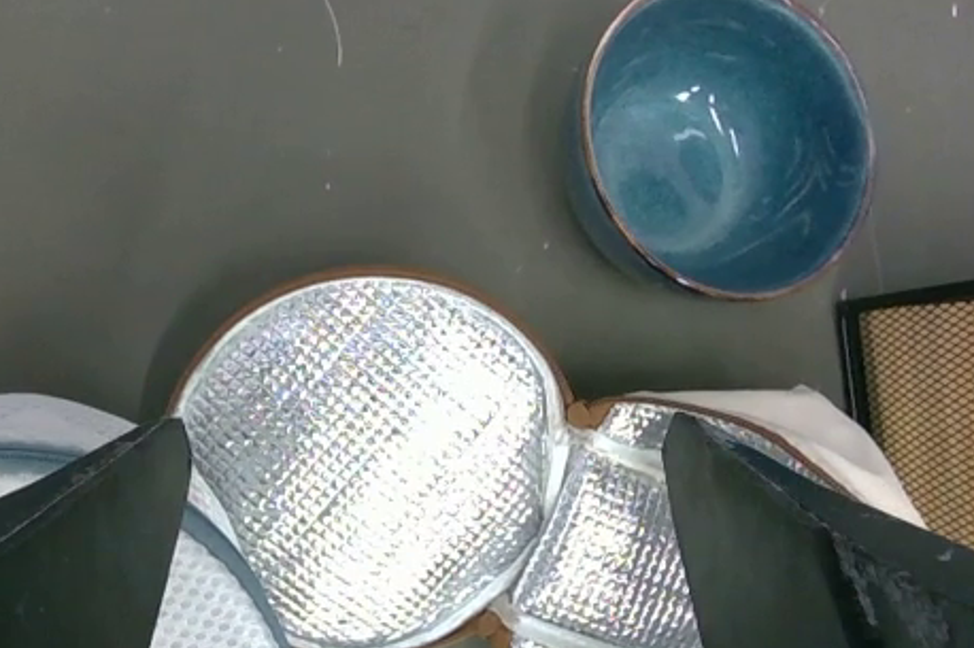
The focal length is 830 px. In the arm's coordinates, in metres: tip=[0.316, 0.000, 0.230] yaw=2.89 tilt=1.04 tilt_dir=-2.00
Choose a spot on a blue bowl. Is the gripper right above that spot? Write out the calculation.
Blue bowl: at (726, 151)
Spot straight below the gripper: (294, 445)
Gap right in the image ≈ 0.206 m
Gap up in the image ≈ 0.141 m
Image right, in the arm's axes = (cos(yaw), sin(yaw)) = (cos(2.89), sin(2.89)) = (-0.969, 0.249)
Image up, in the arm's axes = (-sin(yaw), cos(yaw)) = (-0.249, -0.969)
Move = gap right × image right + gap up × image up = 0.206 × (-0.969, 0.249) + 0.141 × (-0.249, -0.969) = (-0.235, -0.085) m
Goal = tip + move = (0.316, 0.000) + (-0.235, -0.085) = (0.081, -0.085) m
Distance to move = √((-0.235)² + (-0.085)²) = 0.250 m
Lined up (within 0.02 m)? 0.250 ≥ 0.02, so no
